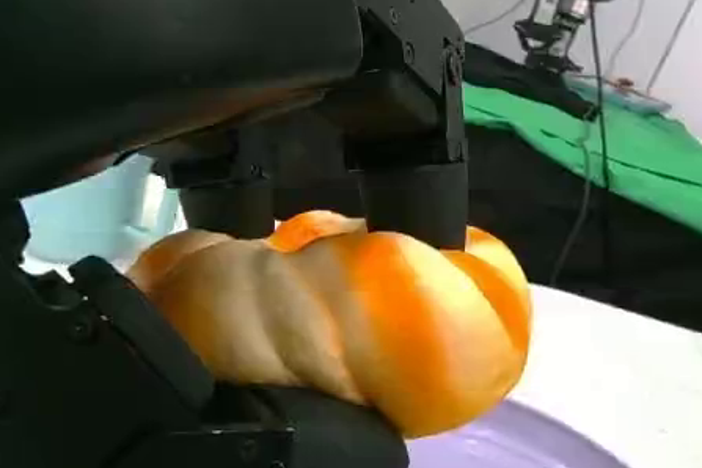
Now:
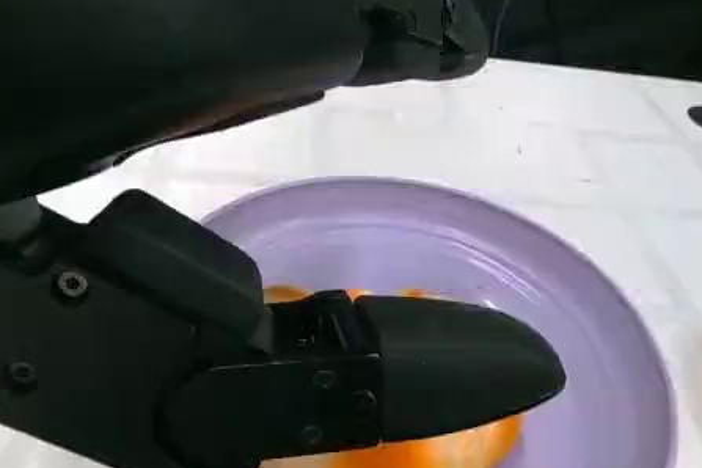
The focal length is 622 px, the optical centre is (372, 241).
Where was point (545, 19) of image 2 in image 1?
[603, 264]
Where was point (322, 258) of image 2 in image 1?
[410, 455]
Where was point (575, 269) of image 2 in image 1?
out of view
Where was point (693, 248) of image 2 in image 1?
out of view
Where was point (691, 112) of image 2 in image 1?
out of view
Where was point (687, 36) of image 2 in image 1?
out of view
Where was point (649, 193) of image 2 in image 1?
out of view
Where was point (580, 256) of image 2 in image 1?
out of view
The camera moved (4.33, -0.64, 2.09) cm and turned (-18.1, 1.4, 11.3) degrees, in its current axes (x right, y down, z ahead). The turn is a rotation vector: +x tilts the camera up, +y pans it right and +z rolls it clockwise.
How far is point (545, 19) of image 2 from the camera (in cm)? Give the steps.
Match in image 1: (603, 264)
Lens distortion: small
With the camera's turn undone = (603, 264) rotated by (18.1, -1.4, -11.3) degrees = (577, 17)
Disparity in x = 577 - 545 = 32 px
Pixels from centre = 577 - 372 = 205 px
Depth = (focal length * move right - pixels from centre * move ahead) / disparity = (622 * 4.33 - 205 * 2.09) / 32 = (2693.26 - 428.45) / 32 = 2264.81 / 32 = 70.8 cm
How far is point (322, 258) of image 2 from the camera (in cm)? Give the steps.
Match in image 1: (410, 455)
Lens distortion: small
With the camera's turn undone = (410, 455) rotated by (18.1, -1.4, -11.3) degrees = (413, 242)
Disparity in x = 413 - 322 = 91 px
Pixels from centre = 413 - 372 = 41 px
Depth = (focal length * move right - pixels from centre * move ahead) / disparity = (622 * 4.33 - 41 * 2.09) / 91 = (2693.26 - 85.69) / 91 = 2607.57 / 91 = 28.7 cm
